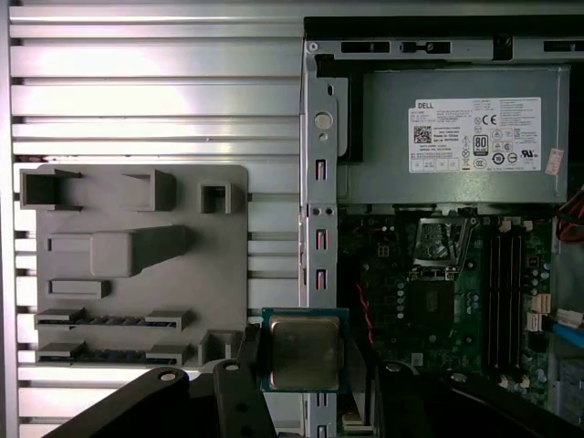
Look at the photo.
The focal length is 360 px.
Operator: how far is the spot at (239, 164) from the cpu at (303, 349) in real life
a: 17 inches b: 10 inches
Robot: b
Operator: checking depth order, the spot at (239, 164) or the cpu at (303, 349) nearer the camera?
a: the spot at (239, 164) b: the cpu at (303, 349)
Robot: b
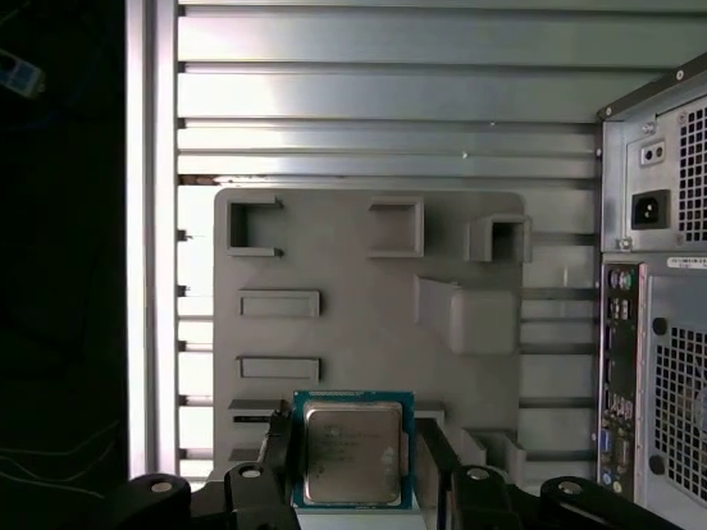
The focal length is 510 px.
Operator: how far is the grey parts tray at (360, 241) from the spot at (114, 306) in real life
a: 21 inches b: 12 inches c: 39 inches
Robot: c
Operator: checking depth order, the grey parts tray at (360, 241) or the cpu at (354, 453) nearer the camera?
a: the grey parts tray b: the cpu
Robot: b
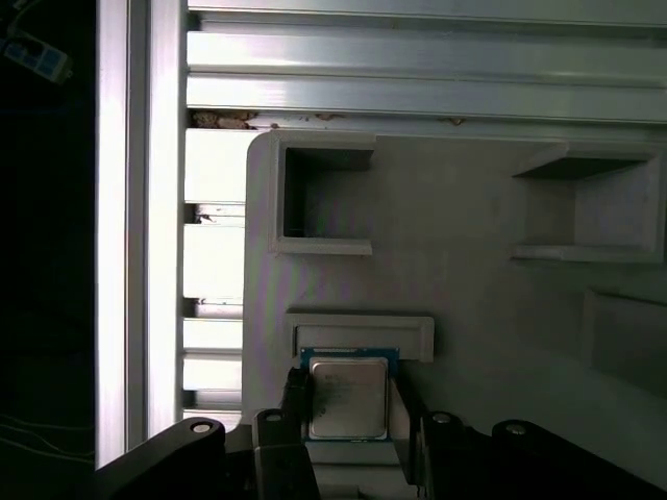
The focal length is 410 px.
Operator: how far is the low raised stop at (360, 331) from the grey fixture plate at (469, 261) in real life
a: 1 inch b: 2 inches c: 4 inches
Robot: b
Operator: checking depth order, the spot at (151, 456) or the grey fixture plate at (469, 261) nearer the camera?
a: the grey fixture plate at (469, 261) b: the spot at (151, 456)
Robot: b
